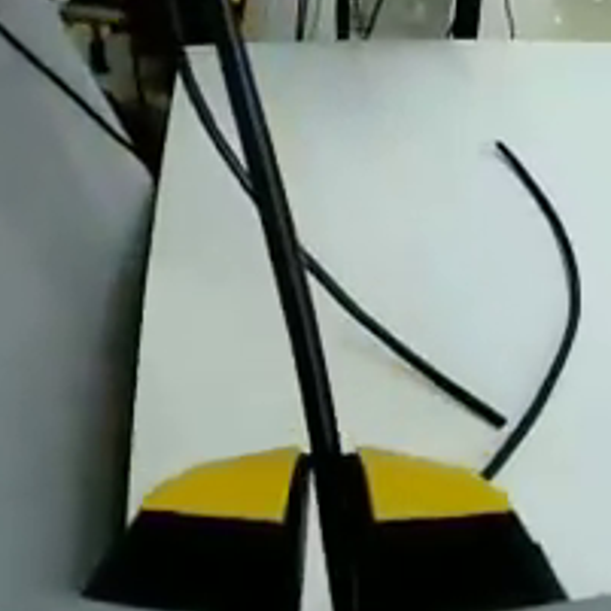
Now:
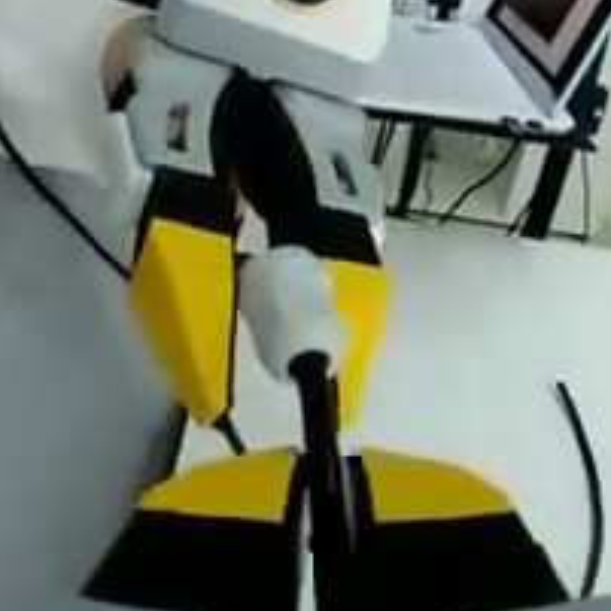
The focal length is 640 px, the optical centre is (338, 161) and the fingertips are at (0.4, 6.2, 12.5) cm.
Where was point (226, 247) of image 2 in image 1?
out of view
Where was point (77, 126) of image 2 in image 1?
out of view
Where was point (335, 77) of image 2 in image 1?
out of view
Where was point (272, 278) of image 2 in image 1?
out of view
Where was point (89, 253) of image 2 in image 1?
[35, 73]
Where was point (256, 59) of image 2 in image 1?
out of view
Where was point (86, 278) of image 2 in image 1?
[34, 97]
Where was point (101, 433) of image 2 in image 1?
[65, 248]
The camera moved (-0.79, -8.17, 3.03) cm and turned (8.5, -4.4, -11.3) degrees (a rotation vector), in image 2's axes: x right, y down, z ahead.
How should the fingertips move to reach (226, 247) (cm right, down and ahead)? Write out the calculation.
In image 1: out of view, so can't triangulate
Depth by eye ≈ 15.0 cm
Right of the camera = (x - centre x) · depth / focal length = (226 - 338) · 15.0 / 640 = -2.6 cm
Down from the camera = (y - centre y) · depth / focal length = (247 - 161) · 15.0 / 640 = 2.0 cm
Offset = (right, down, depth) - fingertips = (-2.6, 2.0, 15.0) - (0.4, 6.2, 12.5) = (-3.0, -4.2, 2.5) cm
Would closing now pinch that exact spot? no
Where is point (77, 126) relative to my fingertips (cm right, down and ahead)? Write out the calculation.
In image 1: out of view, so can't triangulate
Depth by eye ≈ 26.6 cm
Right of the camera ≈ -11.5 cm
Down from the camera ≈ -1.6 cm
Offset = (right, down, depth) - fingertips = (-11.5, -1.6, 26.6) - (0.4, 6.2, 12.5) = (-11.9, -7.8, 14.1) cm
Would closing now pinch that exact spot? no
